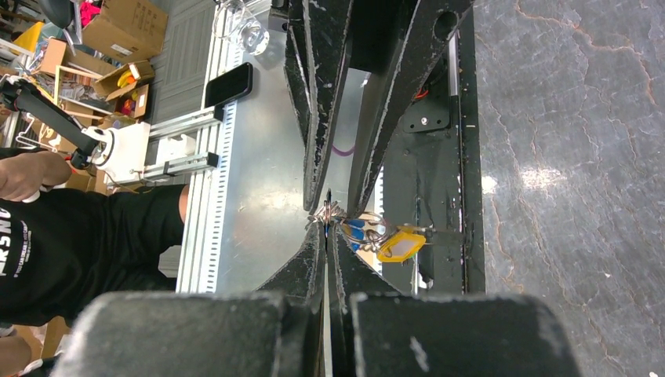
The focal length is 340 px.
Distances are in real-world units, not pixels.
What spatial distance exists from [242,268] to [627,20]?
26.67 inches

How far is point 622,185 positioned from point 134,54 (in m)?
3.045

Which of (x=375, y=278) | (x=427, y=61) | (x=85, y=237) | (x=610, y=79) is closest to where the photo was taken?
(x=375, y=278)

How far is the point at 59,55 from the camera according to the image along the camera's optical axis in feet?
8.056

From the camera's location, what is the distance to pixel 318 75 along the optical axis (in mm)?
118

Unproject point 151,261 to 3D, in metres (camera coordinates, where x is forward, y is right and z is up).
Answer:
(1.002, -0.535, -0.215)

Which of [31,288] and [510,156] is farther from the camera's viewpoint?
[31,288]

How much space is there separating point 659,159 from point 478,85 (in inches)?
8.67

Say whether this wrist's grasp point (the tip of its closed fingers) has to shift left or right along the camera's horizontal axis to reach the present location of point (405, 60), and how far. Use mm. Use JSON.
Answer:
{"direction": "right", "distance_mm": 28}

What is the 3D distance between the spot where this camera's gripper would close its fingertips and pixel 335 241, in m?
0.033

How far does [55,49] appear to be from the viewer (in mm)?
2473

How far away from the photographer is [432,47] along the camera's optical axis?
0.117 m

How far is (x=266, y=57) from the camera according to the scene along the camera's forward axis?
73.0 centimetres

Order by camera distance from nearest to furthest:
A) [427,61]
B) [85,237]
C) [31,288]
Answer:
1. [427,61]
2. [31,288]
3. [85,237]

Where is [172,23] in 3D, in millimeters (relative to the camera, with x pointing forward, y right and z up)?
(2566, -1211, 1263)

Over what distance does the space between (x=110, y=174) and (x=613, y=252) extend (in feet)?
3.254

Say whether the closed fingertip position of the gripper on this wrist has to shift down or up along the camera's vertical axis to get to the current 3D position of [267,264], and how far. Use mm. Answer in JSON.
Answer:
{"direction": "down", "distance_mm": 119}

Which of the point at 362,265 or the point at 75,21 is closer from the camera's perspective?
the point at 362,265

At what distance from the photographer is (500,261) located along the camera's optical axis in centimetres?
42.1

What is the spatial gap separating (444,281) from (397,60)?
38.9 centimetres

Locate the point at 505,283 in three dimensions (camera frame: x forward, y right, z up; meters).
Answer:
(0.414, 0.215, -0.117)

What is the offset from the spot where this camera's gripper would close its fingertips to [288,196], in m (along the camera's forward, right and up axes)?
(0.469, -0.075, 0.004)

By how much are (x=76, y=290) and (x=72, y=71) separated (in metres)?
2.303

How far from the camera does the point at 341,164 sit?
0.571 m

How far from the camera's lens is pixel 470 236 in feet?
1.473

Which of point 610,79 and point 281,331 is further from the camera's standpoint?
point 610,79

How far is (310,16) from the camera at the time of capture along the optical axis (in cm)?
11.1
